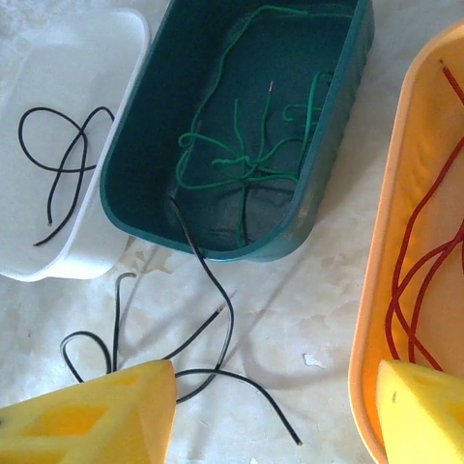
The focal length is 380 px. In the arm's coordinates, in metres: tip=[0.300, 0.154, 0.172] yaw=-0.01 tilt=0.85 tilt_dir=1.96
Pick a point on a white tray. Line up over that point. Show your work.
White tray: at (3, 144)
Spot straight below the gripper: (358, 370)
Offset right in the picture ≈ -0.320 m
Offset up in the picture ≈ 0.202 m
Picture right, in the arm's axes = (cos(yaw), sin(yaw)) = (cos(-0.01), sin(-0.01)) = (1.000, -0.010)
Picture up, in the arm's axes = (-sin(yaw), cos(yaw)) = (0.010, 1.000)
Move = offset right * picture right + offset up * picture up = -0.320 * (1.000, -0.010) + 0.202 * (0.010, 1.000) = (-0.318, 0.205) m
Goal = tip + move = (0.300, 0.154) + (-0.318, 0.205) = (-0.018, 0.359) m
Distance to move = sqrt((-0.318)^2 + 0.205^2) = 0.378 m
Lined up before the move (within 0.02 m)? 0.378 >= 0.02, so no
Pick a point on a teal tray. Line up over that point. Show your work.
Teal tray: at (289, 215)
Spot straight below the gripper: (358, 370)
Offset right in the picture ≈ -0.031 m
Offset up in the picture ≈ 0.082 m
Picture right, in the arm's axes = (cos(yaw), sin(yaw)) = (cos(-0.01), sin(-0.01)) = (1.000, -0.010)
Picture up, in the arm's axes = (-sin(yaw), cos(yaw)) = (0.010, 1.000)
Move = offset right * picture right + offset up * picture up = -0.031 * (1.000, -0.010) + 0.082 * (0.010, 1.000) = (-0.030, 0.082) m
Goal = tip + move = (0.300, 0.154) + (-0.030, 0.082) = (0.270, 0.236) m
Distance to move = sqrt((-0.030)^2 + 0.082^2) = 0.087 m
Lined up before the move (within 0.02 m)? 0.087 >= 0.02, so no
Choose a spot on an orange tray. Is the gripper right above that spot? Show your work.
Orange tray: at (380, 290)
Spot straight below the gripper: (358, 370)
Offset right in the picture ≈ 0.012 m
Offset up in the picture ≈ 0.038 m
Picture right, in the arm's axes = (cos(yaw), sin(yaw)) = (cos(-0.01), sin(-0.01)) = (1.000, -0.010)
Picture up, in the arm's axes = (-sin(yaw), cos(yaw)) = (0.010, 1.000)
Move = offset right * picture right + offset up * picture up = 0.012 * (1.000, -0.010) + 0.038 * (0.010, 1.000) = (0.012, 0.038) m
Goal = tip + move = (0.300, 0.154) + (0.012, 0.038) = (0.312, 0.192) m
Distance to move = sqrt(0.012^2 + 0.038^2) = 0.040 m
Lined up (within 0.02 m)? 0.040 >= 0.02, so no
